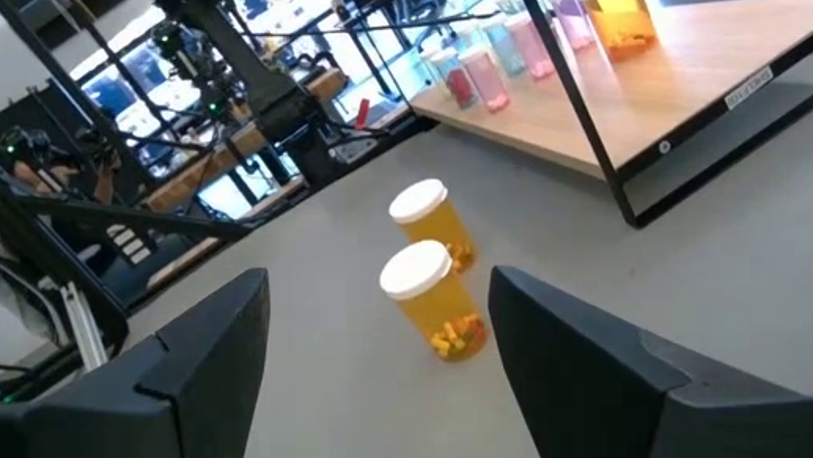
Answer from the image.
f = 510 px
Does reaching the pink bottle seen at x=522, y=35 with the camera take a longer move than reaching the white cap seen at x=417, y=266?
yes

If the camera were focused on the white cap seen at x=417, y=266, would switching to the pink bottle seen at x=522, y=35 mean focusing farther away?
yes

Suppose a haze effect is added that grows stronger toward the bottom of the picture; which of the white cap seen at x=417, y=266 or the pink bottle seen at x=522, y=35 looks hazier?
the white cap

